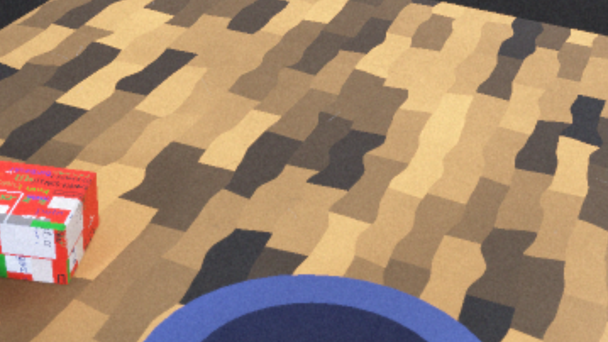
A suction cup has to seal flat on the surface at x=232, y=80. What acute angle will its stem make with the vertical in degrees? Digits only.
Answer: 0
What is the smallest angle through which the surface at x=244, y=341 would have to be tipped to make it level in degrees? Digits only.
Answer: 90
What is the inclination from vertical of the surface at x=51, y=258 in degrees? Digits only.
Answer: 0
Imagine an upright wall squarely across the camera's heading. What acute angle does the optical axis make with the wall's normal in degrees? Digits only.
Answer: 30
